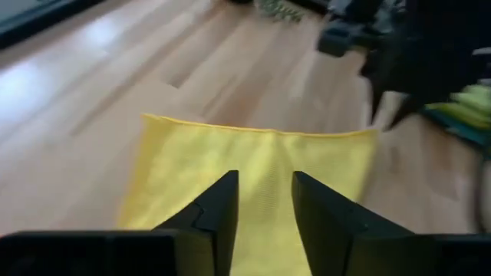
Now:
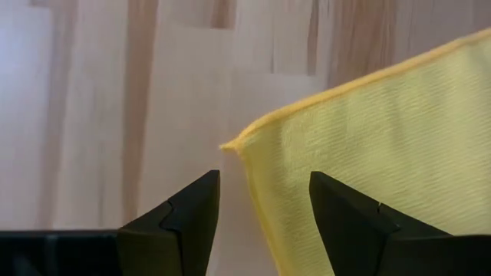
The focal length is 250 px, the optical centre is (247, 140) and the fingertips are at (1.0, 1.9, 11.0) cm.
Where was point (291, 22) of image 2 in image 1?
[205, 96]
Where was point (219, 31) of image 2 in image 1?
[172, 86]
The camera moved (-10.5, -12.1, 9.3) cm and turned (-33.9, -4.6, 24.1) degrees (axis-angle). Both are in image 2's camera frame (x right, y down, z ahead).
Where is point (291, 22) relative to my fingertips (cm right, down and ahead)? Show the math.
Same point in image 1: (205, 96)
Lens distortion: small
Corrected for the turn = (205, 96) rotated by (33.9, 4.6, -24.1) degrees = (159, -64)
Parallax in x = 159 - 291 = -132 px
Pixels from centre = 159 - 247 = -88 px
Depth = (focal length * move right - pixels from centre * move ahead) / parallax = (250 * (-10.5) - (-88) * 9.3) / (-132) = (-2625 - (-818.4)) / (-132) = -1806.6 / (-132) = 13.7 cm
Right of the camera = (x - centre x) * depth / focal length = (291 - 247) * 13.7 / 250 = 2.4 cm
Down from the camera = (y - centre y) * depth / focal length = (22 - 140) * 13.7 / 250 = -6.5 cm
From the fingertips = (right, down, depth) - fingertips = (2.4, -6.5, 13.7) - (1.0, 1.9, 11.0) = (1.4, -8.4, 2.7) cm
If I closed now, would that point be between the fingertips? no
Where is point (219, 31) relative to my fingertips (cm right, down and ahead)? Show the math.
Same point in image 1: (172, 86)
Lens distortion: small
Corrected for the turn = (172, 86) rotated by (33.9, 4.6, -24.1) degrees = (115, -57)
Parallax in x = 115 - 219 = -104 px
Pixels from centre = 115 - 247 = -132 px
Depth = (focal length * move right - pixels from centre * move ahead) / parallax = (250 * (-10.5) - (-132) * 9.3) / (-104) = (-2625 - (-1227.6)) / (-104) = -1397.4 / (-104) = 13.4 cm
Right of the camera = (x - centre x) * depth / focal length = (219 - 247) * 13.4 / 250 = -1.5 cm
Down from the camera = (y - centre y) * depth / focal length = (31 - 140) * 13.4 / 250 = -5.8 cm
From the fingertips = (right, down, depth) - fingertips = (-1.5, -5.8, 13.4) - (1.0, 1.9, 11.0) = (-2.5, -7.7, 2.4) cm
If I closed now, would that point be between the fingertips? no
